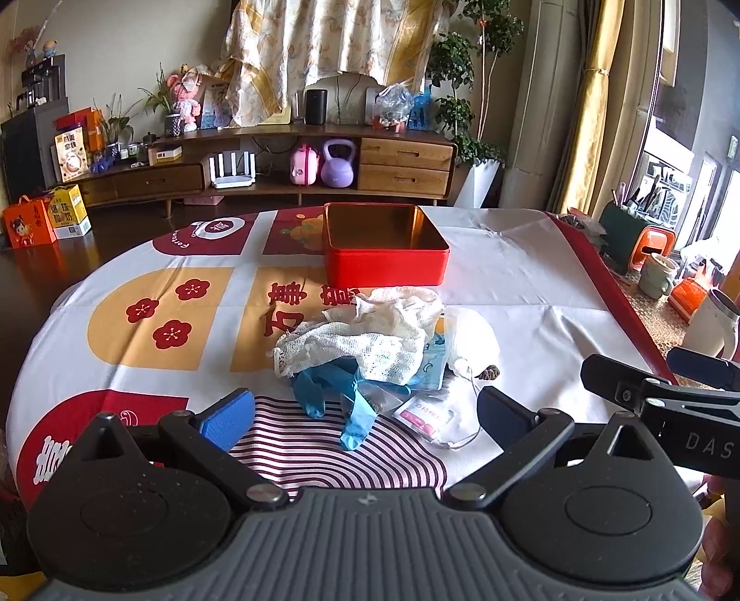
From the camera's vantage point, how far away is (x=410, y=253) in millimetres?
486

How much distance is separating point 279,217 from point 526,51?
5.926ft

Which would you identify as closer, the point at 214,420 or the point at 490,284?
the point at 214,420

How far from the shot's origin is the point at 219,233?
615 mm

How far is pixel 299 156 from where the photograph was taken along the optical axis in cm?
167.1

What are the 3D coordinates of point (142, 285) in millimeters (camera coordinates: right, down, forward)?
(-359, -37, 471)

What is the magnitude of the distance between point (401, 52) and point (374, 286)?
1.723 metres

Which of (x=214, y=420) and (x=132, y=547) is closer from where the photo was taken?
(x=132, y=547)

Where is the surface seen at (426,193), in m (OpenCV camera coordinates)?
(0.336, -0.636, 1.827)

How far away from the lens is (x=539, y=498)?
0.173ft

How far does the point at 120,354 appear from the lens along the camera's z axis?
0.355m

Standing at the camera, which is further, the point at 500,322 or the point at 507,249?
the point at 507,249

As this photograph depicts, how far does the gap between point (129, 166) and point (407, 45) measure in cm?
170.2

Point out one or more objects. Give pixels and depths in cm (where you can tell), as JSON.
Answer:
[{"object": "red tin", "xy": [384, 250]}, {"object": "patterned tablecloth", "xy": [139, 352], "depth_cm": 36.3}]

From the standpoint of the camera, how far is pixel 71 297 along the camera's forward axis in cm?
42.5

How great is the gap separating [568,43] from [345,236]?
5.870 ft

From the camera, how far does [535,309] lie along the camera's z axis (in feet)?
1.611

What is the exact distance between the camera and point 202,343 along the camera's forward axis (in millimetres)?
389
